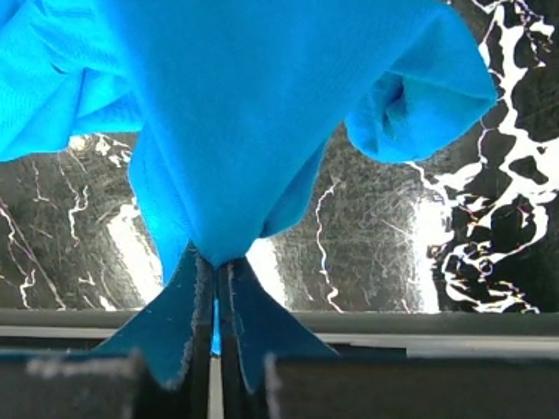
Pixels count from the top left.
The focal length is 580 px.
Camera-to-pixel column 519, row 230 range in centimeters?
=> about 27.1 cm
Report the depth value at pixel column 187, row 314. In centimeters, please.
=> about 9.5 cm
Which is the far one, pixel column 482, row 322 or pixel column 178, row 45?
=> pixel column 482, row 322
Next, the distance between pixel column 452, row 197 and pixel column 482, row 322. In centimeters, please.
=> about 8.8 cm
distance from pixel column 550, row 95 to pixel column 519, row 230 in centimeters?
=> about 6.9 cm
